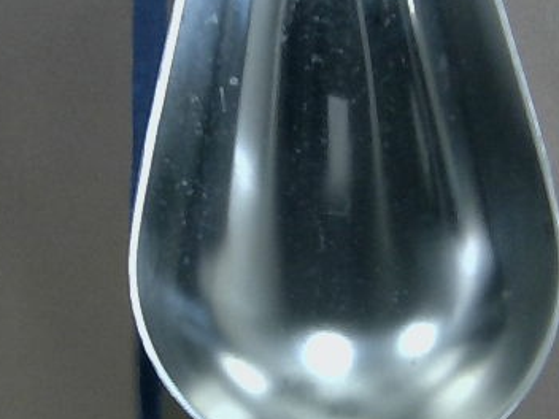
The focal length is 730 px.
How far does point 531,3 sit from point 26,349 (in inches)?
6.83

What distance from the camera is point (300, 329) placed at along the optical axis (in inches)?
7.54

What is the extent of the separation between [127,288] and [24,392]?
1.67 inches

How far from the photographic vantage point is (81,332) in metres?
0.207

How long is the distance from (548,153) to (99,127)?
12.7cm

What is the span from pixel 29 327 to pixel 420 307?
110 millimetres

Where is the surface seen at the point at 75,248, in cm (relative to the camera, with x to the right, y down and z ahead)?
(-5.8, 1.1, 20.8)

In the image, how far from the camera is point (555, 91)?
21.1 centimetres

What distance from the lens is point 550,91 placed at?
0.692 feet

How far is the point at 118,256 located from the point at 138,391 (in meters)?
0.039

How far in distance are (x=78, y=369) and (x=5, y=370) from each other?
21 millimetres

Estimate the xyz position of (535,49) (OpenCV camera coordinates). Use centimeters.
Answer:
(7.2, -4.5, 21.1)

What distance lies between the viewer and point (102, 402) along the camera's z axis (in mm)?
207

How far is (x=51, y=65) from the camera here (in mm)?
210

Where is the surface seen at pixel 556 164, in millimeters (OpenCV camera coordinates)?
(78, -13, 210)

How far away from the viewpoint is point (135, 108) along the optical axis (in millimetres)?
209

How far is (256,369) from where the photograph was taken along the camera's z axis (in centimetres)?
19.0

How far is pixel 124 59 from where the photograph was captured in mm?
210
